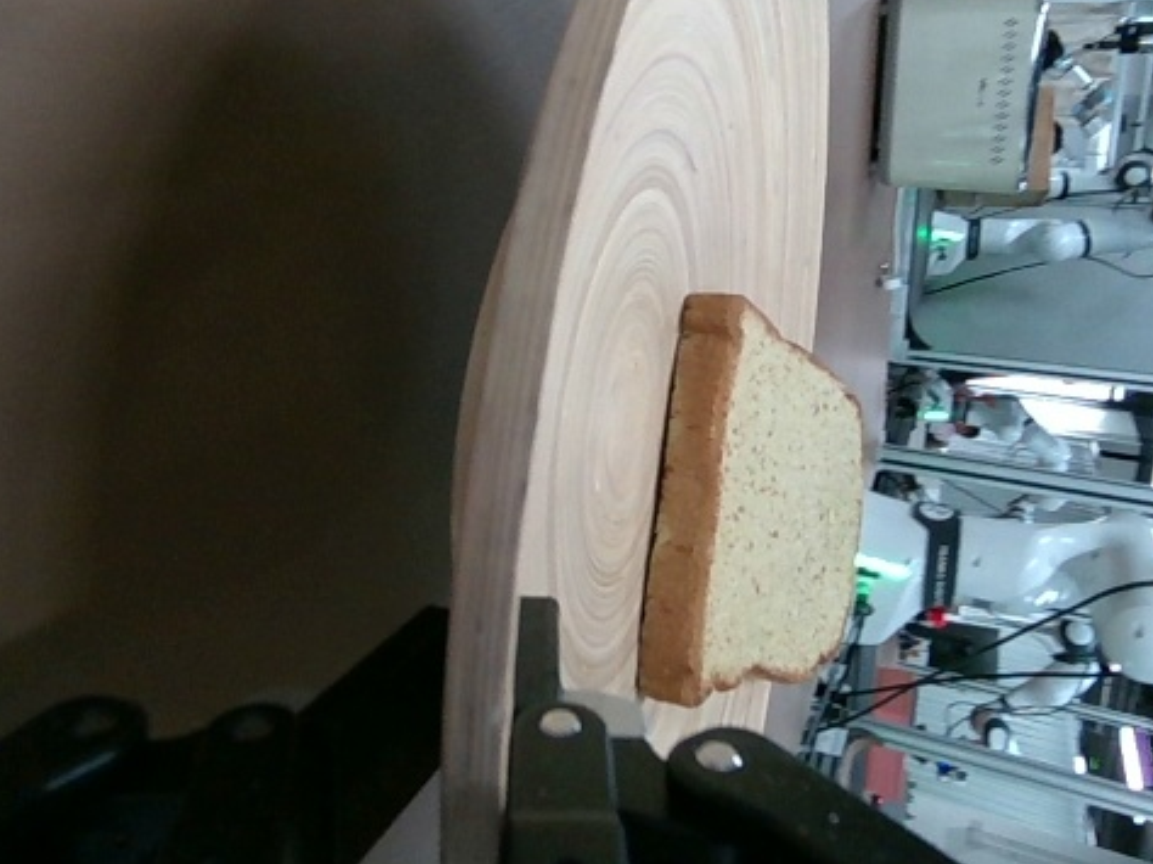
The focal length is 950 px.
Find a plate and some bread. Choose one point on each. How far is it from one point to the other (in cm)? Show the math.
Plate: pixel (701, 234), depth ≈ 24.5 cm
Bread: pixel (762, 526), depth ≈ 26.1 cm
Gap across the image ≈ 8.2 cm
Depth gap = 26.1 − 24.5 = 1.6 cm
Total distance = √(gap across the image² + depth gap²) = √(8.2² + 1.6²) = 8.4 cm
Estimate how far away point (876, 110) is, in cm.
117.8
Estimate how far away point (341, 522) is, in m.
0.21
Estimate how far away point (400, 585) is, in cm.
23.5
